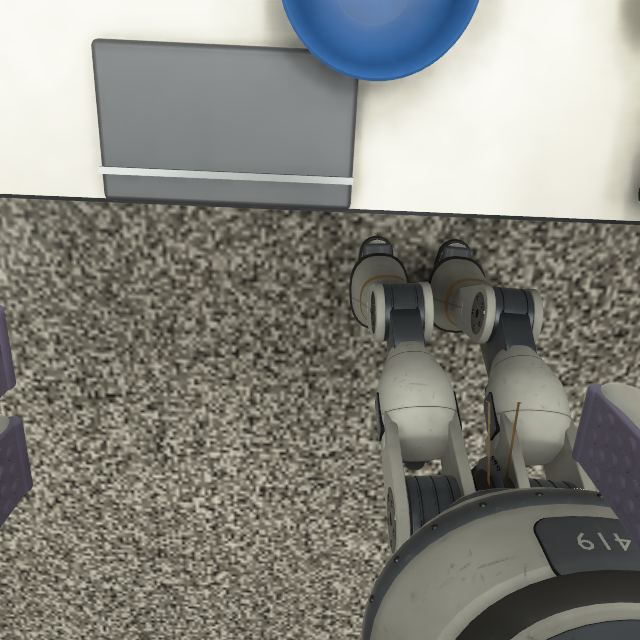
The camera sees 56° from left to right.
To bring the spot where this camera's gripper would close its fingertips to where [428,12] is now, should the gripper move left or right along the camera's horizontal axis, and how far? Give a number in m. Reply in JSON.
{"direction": "right", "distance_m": 0.062}

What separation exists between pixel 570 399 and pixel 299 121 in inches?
51.47

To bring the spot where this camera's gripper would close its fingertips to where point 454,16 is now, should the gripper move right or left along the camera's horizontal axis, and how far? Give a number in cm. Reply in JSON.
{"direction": "right", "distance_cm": 7.3}

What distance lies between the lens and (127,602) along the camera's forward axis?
170.0cm

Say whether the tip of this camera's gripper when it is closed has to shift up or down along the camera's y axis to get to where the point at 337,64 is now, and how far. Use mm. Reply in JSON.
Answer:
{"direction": "up", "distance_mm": 149}

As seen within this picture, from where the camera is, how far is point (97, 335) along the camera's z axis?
1391 millimetres

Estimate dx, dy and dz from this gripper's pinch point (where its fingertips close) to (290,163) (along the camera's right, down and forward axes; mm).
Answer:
(-14, -112, 227)

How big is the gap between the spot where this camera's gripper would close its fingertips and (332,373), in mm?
1305

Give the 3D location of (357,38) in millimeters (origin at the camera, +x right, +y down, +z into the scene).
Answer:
(21, -154, 332)

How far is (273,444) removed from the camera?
1.505m

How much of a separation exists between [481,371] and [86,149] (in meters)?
1.209

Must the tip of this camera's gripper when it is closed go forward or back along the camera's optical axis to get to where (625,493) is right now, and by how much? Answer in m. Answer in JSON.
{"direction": "back", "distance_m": 0.018}

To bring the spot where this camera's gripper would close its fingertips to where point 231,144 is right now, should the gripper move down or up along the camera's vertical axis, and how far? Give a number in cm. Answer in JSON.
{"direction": "up", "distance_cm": 12.2}

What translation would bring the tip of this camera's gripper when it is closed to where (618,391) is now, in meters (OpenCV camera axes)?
(0.064, -0.005, -0.008)

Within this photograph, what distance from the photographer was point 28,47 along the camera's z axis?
343 mm

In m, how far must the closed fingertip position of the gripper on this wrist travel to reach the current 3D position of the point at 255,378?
1.318

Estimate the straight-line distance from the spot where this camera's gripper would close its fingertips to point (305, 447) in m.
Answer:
1.410

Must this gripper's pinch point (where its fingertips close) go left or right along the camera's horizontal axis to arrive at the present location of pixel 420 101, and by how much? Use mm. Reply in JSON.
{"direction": "right", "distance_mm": 63}

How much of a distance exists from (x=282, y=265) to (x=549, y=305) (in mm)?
608

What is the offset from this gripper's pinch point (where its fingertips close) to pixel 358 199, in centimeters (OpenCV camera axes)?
(2.8, -9.4, 24.5)
